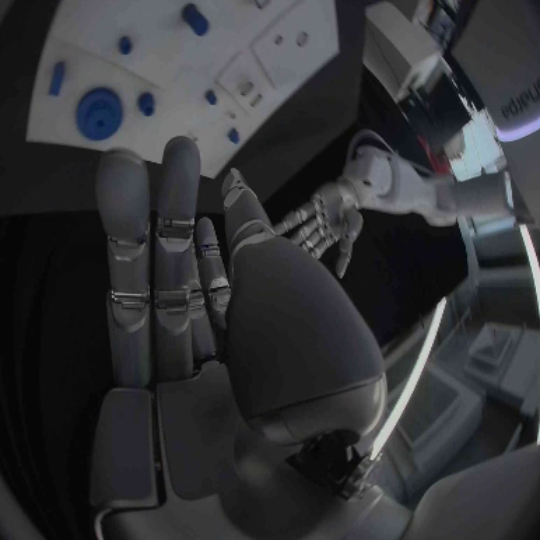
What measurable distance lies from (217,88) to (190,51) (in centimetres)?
8.1

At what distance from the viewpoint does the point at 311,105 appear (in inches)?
15.82

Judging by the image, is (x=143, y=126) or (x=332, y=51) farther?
(x=332, y=51)

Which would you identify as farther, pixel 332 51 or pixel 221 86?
pixel 332 51

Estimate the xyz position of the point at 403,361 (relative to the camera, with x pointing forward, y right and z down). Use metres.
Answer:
(1.786, 1.533, 0.859)

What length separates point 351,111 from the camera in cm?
53.3

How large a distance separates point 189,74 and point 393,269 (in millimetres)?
1207

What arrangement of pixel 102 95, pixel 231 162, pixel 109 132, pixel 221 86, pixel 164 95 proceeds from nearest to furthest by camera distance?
pixel 102 95 → pixel 109 132 → pixel 164 95 → pixel 221 86 → pixel 231 162

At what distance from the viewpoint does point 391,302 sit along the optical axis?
1043 mm

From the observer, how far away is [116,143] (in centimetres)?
18.8

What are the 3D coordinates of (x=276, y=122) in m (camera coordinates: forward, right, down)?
(0.391, 0.020, -0.279)

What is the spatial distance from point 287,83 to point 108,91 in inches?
12.17

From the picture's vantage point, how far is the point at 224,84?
0.222 metres

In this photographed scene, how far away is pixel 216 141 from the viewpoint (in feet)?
1.084

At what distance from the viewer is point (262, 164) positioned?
525 millimetres

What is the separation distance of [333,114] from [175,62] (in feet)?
1.655

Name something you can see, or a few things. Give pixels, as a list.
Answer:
- board (188, 0)

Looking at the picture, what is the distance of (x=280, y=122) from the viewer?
400mm
